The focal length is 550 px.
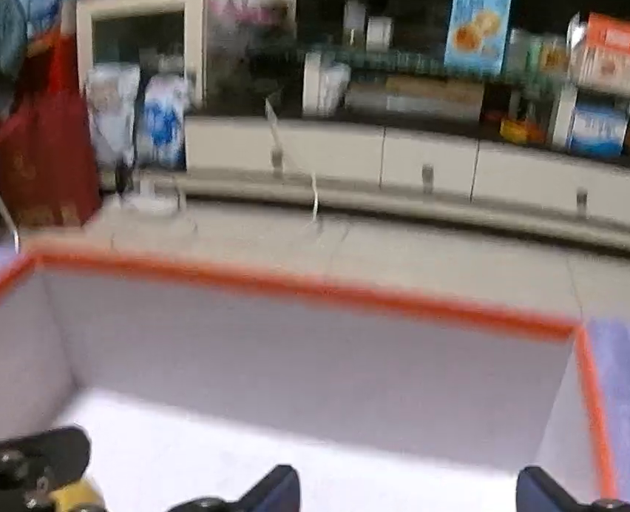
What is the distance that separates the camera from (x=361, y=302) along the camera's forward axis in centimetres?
24.1

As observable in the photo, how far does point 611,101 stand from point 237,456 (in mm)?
1389

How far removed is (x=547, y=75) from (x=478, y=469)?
1.299 meters

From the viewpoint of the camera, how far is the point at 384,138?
4.563ft

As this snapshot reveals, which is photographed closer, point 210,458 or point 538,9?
point 210,458

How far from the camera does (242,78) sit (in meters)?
1.660

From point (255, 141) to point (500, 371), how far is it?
1.332 m

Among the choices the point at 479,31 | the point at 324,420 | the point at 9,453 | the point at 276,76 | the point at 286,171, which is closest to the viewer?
the point at 9,453

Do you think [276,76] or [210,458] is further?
[276,76]

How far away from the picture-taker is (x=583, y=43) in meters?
1.243

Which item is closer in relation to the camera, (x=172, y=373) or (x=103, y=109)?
(x=172, y=373)

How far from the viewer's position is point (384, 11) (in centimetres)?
156.3

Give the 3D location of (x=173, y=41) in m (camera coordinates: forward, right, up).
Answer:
(1.608, -0.462, 0.678)

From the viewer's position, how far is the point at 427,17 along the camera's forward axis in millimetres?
1527

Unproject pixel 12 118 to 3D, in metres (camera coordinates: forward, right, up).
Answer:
(1.332, -0.848, 0.404)

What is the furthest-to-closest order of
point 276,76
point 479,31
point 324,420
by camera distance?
point 276,76
point 479,31
point 324,420

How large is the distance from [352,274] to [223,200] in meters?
0.524

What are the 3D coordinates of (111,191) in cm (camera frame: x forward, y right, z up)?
(166.6, -65.0, 21.9)

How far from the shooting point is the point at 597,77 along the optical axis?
1.253 metres

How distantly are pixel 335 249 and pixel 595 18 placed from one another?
3.002 feet

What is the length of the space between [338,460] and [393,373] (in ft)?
0.205

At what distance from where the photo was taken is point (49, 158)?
140.8 centimetres

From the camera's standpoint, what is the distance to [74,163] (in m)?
1.480
